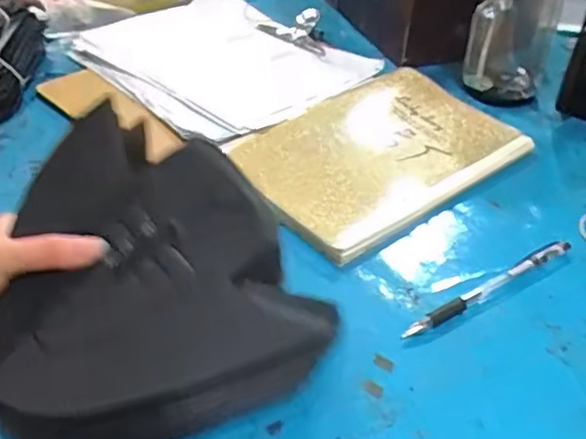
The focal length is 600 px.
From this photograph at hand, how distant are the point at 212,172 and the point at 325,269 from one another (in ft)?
0.415

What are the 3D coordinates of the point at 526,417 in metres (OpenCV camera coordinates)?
(0.140, 0.119, 0.359)

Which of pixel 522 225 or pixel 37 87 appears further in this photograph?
pixel 37 87

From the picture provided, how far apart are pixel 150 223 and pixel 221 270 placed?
53 millimetres

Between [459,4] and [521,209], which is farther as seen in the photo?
[459,4]

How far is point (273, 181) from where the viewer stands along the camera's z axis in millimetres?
503

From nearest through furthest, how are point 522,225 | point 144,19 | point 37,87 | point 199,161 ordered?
point 199,161
point 522,225
point 37,87
point 144,19

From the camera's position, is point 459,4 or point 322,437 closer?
point 322,437

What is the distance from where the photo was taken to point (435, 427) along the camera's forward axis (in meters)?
0.355

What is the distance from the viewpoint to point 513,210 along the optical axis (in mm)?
505

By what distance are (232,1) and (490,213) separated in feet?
1.514

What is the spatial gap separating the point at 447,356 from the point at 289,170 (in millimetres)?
210

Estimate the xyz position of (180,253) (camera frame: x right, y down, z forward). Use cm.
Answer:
(-6.6, 2.0, 35.2)

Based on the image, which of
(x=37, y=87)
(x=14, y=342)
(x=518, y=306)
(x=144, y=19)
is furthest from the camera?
(x=144, y=19)

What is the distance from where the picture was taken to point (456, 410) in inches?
14.26

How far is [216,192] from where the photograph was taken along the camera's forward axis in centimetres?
36.5

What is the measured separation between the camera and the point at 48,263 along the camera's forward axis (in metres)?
0.346

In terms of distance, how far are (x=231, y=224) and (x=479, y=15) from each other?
0.354 m

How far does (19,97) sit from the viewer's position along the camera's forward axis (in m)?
0.592

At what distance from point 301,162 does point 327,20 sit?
32.3 cm

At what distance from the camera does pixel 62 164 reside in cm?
42.7

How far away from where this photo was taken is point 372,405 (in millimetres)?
364

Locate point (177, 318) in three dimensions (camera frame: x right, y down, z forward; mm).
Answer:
(-65, 56, 338)
